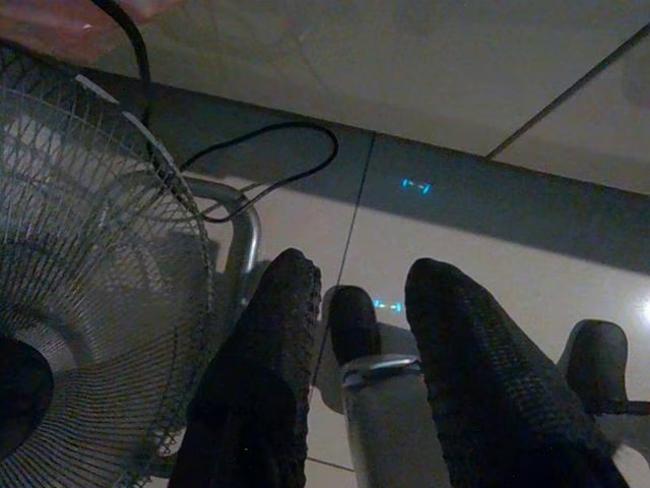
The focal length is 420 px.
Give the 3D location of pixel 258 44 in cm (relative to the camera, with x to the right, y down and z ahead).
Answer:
(-6.9, -19.8, 39.3)

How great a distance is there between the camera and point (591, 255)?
0.570 meters

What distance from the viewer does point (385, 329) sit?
59.6cm

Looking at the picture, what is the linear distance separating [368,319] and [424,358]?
20.29 inches

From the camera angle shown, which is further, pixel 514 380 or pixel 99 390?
pixel 99 390

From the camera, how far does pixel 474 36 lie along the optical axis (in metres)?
0.302

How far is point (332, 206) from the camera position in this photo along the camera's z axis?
599mm

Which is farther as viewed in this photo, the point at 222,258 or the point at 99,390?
the point at 222,258

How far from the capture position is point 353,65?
1.282ft

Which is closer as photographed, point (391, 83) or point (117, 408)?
point (117, 408)

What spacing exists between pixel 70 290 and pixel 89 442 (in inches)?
4.69

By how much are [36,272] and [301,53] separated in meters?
0.300

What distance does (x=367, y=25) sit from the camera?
12.71 inches

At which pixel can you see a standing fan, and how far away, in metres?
(91, 334), 0.338 metres

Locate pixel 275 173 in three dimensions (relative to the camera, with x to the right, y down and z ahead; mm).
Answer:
(-79, -110, 595)

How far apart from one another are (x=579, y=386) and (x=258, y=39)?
0.585 metres

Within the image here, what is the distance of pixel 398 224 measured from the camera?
59.4 centimetres

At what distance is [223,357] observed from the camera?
0.215 ft
